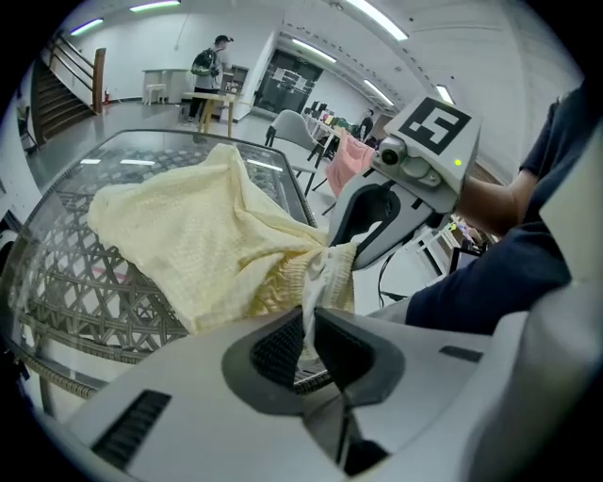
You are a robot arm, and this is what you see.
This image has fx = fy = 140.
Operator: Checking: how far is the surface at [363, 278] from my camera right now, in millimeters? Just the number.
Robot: 1369
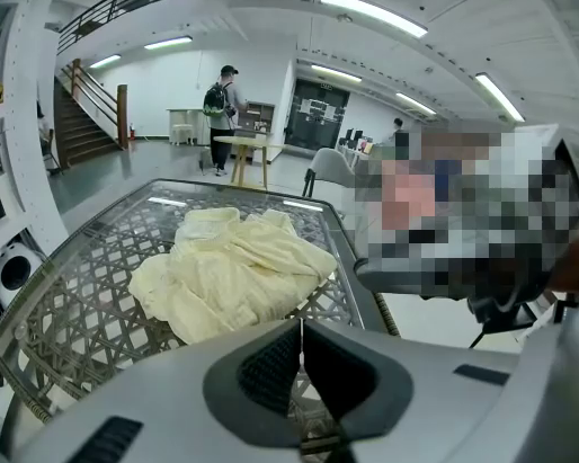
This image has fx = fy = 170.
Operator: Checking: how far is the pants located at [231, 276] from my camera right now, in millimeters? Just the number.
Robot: 180
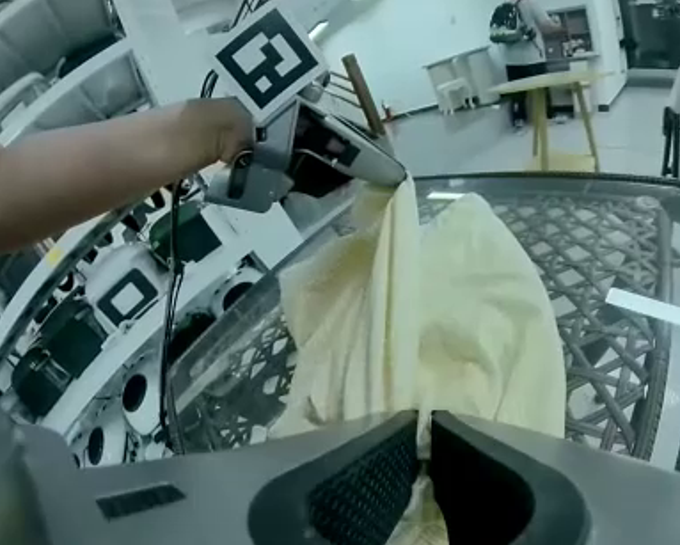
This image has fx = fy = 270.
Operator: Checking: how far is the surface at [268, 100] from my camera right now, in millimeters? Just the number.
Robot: 176
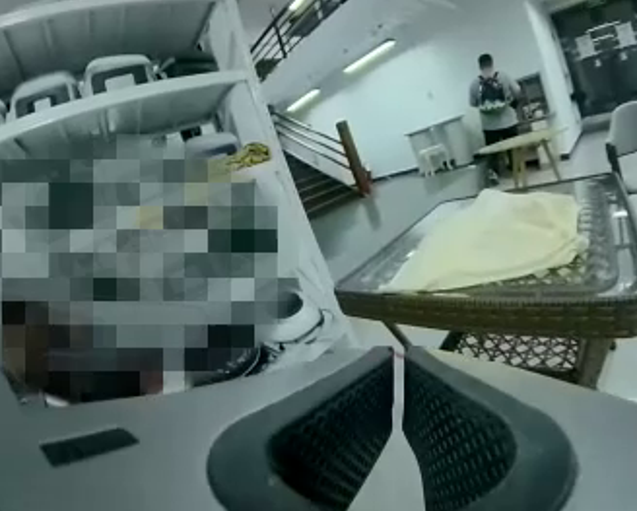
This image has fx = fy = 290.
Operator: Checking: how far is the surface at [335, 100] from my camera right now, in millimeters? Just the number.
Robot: 5503
